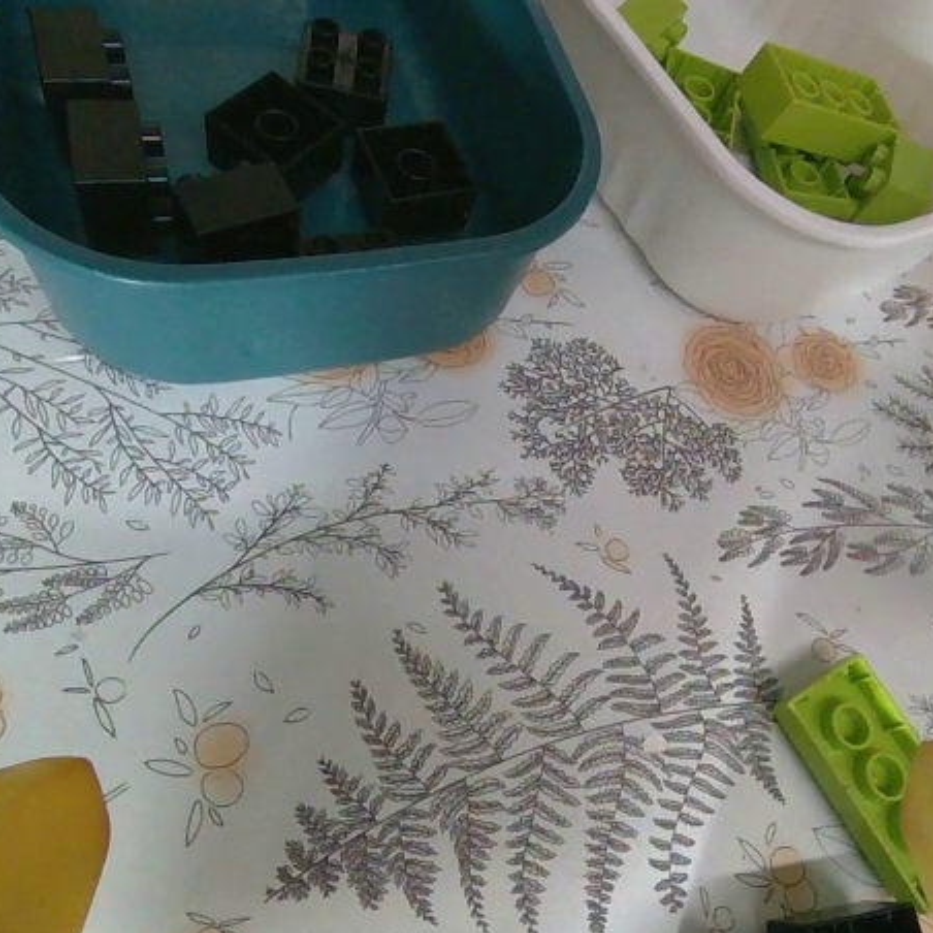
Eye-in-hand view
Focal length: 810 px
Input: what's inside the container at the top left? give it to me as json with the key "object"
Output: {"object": "black toy bricks"}
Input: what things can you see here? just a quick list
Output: two tubs, toy bricks, patterned tablecloth, yellow gripper tips
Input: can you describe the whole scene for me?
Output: two plastic tubs sit on a white cloth printed with ferns, leafy sprigs and orange flowers, and each tub holds toy bricks of its own colour. a green brick is out on the cloth at the lower right, with part of something black below it. yellowish gripper tips poke in at the bottom left and right edges.
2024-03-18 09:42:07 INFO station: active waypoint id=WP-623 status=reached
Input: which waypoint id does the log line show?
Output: the log shows waypoint id WP-623.
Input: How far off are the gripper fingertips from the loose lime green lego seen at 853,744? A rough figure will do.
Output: Around 18 cm.
